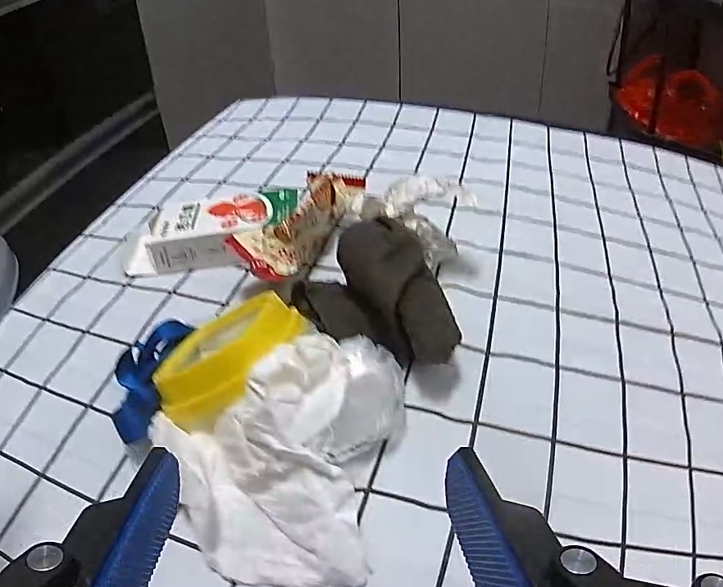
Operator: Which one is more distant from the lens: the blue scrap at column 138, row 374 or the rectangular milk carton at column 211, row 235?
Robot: the rectangular milk carton
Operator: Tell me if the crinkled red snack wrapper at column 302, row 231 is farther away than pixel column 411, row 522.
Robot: yes
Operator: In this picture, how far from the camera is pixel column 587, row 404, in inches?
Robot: 9.3 inches
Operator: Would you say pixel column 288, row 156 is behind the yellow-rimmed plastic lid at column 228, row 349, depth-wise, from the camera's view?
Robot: yes
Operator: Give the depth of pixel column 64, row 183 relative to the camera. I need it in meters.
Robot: 0.681 meters
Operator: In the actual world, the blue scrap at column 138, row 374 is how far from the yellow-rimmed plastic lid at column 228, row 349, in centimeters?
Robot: 7.5 centimeters
